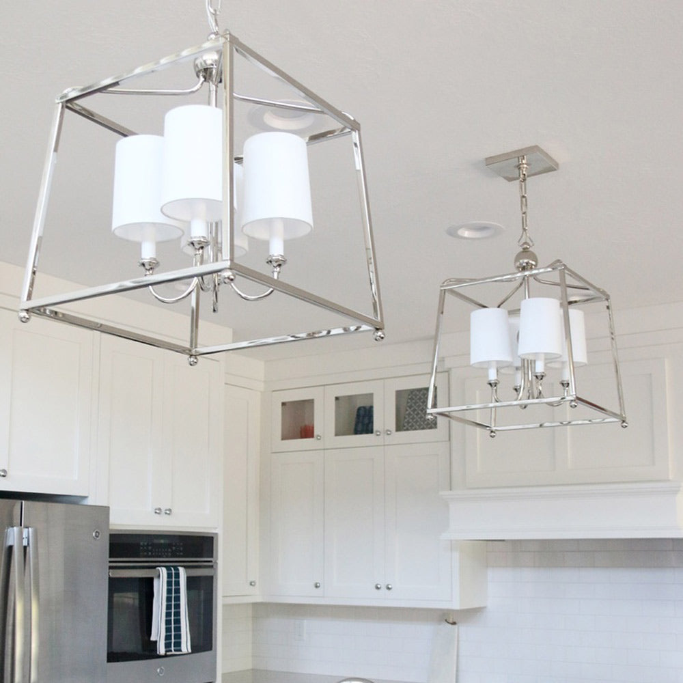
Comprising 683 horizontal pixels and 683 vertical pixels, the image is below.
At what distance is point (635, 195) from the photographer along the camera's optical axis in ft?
9.35

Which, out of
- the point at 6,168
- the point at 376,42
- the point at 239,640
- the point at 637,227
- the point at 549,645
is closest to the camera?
the point at 376,42

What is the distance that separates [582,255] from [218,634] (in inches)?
87.6

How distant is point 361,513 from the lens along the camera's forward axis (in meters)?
4.84

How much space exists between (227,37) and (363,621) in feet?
14.2

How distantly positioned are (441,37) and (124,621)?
256 centimetres

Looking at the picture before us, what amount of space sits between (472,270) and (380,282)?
0.38 m

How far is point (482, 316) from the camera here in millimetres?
2354

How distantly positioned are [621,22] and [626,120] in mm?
473

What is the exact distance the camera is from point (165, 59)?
116cm

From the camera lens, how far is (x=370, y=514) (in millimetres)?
4805

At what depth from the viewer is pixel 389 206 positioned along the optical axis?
2959mm

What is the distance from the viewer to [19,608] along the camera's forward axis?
10.2ft

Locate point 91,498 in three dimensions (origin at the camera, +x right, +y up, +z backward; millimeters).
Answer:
(-958, -604, -3682)

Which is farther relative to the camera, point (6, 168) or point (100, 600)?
point (100, 600)

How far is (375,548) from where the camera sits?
187 inches

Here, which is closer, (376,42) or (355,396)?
(376,42)

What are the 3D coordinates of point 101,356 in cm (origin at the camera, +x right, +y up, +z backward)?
(-95, -6, -381)

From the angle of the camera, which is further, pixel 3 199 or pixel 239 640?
pixel 239 640

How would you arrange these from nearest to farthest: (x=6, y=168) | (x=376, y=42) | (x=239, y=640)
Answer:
(x=376, y=42)
(x=6, y=168)
(x=239, y=640)

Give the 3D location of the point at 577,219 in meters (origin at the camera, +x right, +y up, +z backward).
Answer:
(0.75, 0.39, -3.05)

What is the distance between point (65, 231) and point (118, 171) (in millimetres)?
2023

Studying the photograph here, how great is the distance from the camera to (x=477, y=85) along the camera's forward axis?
2176mm
